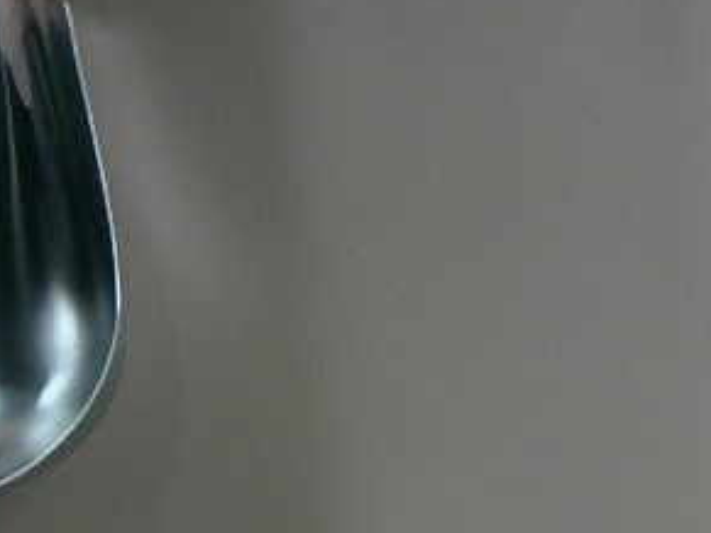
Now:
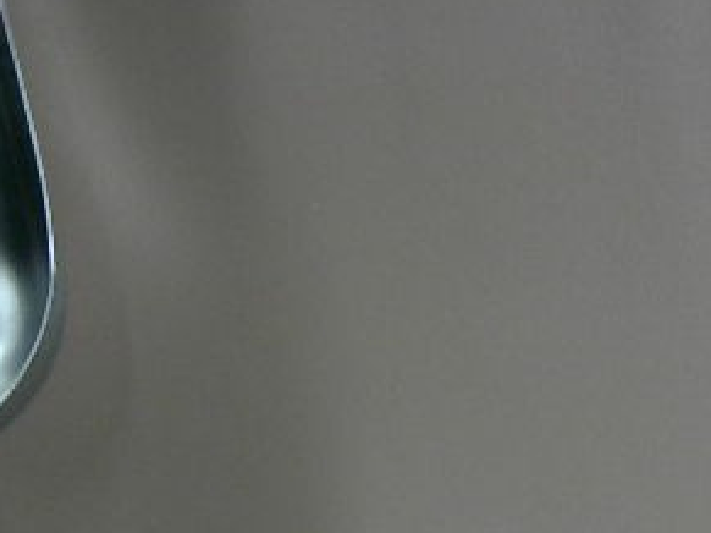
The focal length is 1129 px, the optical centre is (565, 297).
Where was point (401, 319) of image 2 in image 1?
[444, 360]
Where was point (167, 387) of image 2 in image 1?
[216, 421]
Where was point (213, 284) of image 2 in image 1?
[264, 323]
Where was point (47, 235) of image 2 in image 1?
[114, 274]
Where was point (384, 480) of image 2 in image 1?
[423, 515]
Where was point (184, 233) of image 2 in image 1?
[237, 273]
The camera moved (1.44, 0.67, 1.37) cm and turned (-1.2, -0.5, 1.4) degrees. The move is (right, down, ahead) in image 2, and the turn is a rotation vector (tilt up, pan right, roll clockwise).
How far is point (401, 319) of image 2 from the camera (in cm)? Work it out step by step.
Match in image 1: (444, 360)
Lens distortion: small
Without the rotation = (444, 360) rotated by (1.2, 0.5, -1.4) degrees = (455, 339)
Shift in x = 455 − 401 = 54 px
Pixels from centre = 455 − 565 = -110 px
Depth = (focal length × move right − pixels from centre × move ahead) ÷ shift = (1129 × 1.44 − (-110) × 1.37) ÷ 54 = (1625.76 − (-150.7)) ÷ 54 = 1776.46 ÷ 54 = 32.9 cm
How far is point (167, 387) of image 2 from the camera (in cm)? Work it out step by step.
Match in image 1: (216, 421)
Lens distortion: small
Without the rotation = (216, 421) rotated by (1.2, 0.5, -1.4) degrees = (230, 405)
Shift in x = 230 − 167 = 63 px
Pixels from centre = 230 − 565 = -335 px
Depth = (focal length × move right − pixels from centre × move ahead) ÷ shift = (1129 × 1.44 − (-335) × 1.37) ÷ 63 = (1625.76 − (-458.95)) ÷ 63 = 2084.71 ÷ 63 = 33.1 cm
